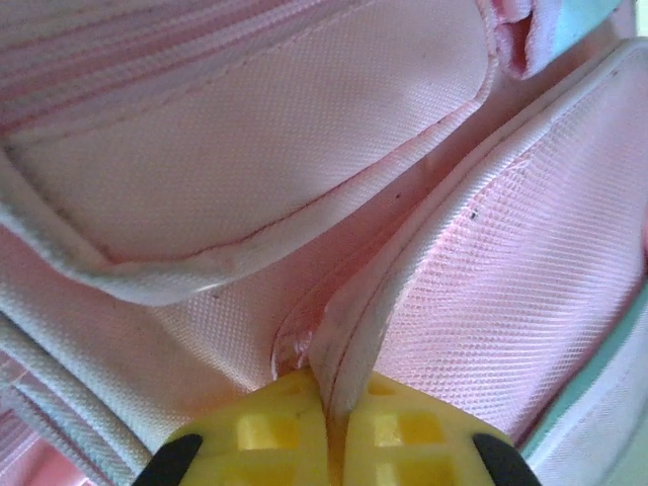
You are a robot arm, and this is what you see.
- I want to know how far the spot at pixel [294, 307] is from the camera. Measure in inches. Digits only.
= 4.0
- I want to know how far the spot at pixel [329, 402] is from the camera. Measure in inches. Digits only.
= 3.1
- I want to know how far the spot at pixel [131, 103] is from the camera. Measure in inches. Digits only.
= 3.3
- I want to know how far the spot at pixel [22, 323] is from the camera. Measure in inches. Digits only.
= 3.0
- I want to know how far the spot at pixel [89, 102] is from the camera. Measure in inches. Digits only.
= 3.2
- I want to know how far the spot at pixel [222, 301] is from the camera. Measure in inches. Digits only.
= 3.6
